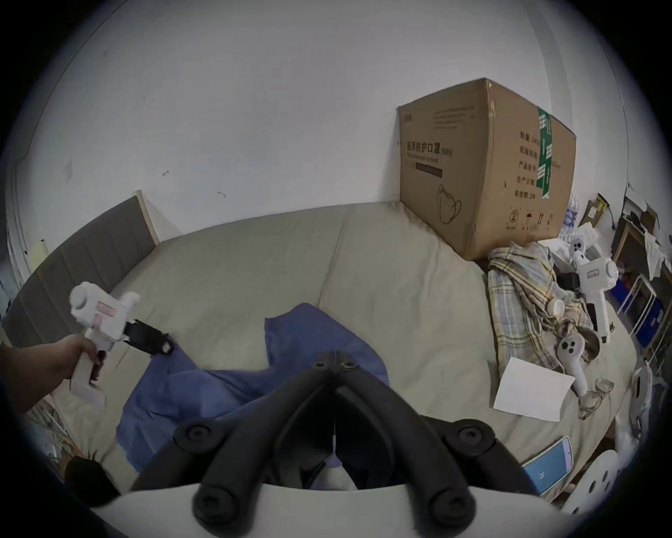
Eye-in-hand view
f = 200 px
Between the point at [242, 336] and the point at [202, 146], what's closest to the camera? point at [242, 336]
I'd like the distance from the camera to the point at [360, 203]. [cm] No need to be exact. 96
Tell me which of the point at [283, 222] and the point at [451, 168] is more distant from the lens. point at [283, 222]
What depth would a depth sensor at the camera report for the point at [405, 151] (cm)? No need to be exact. 78
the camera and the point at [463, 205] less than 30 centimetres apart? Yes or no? no
